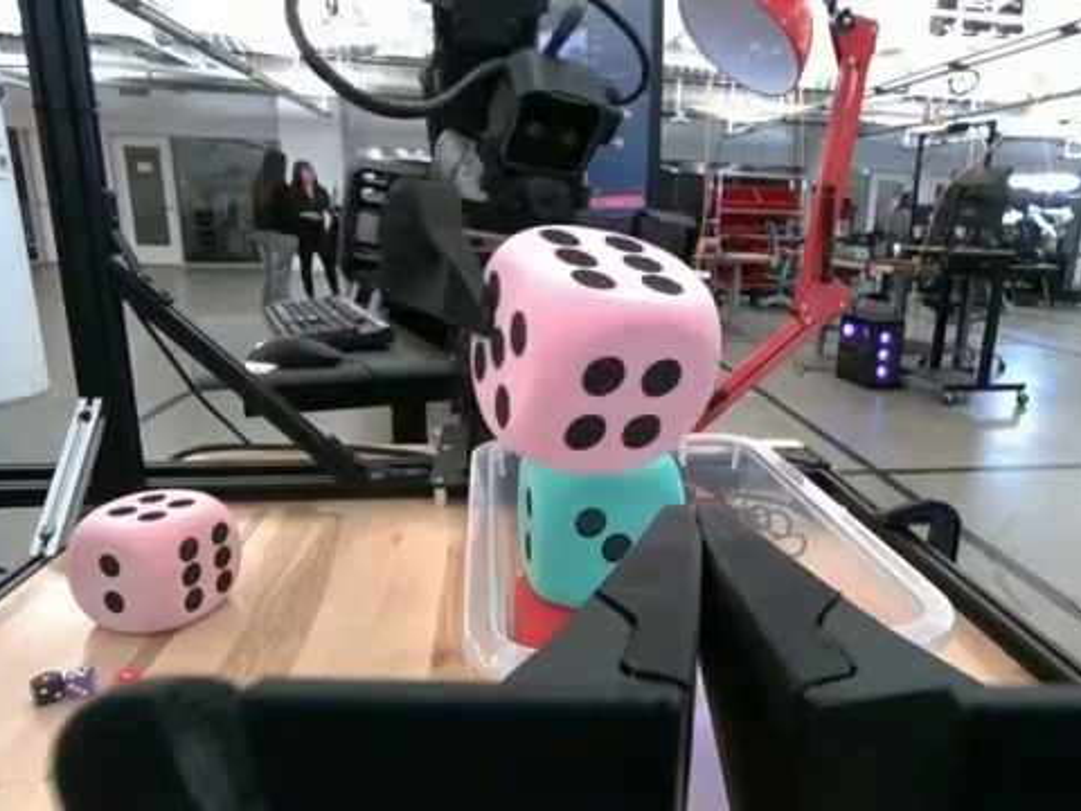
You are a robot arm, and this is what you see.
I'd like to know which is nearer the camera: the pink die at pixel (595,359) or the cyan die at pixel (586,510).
the pink die
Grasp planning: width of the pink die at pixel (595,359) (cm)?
about 9.0 cm
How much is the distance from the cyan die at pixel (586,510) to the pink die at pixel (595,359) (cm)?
about 13.0 cm
